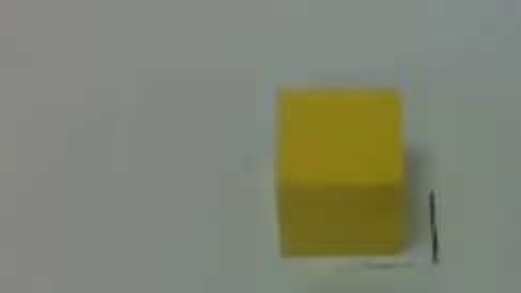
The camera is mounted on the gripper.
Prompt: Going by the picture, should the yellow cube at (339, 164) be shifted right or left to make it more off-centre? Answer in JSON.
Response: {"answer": "right"}

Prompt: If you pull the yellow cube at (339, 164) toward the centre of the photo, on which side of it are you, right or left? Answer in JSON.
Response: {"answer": "left"}

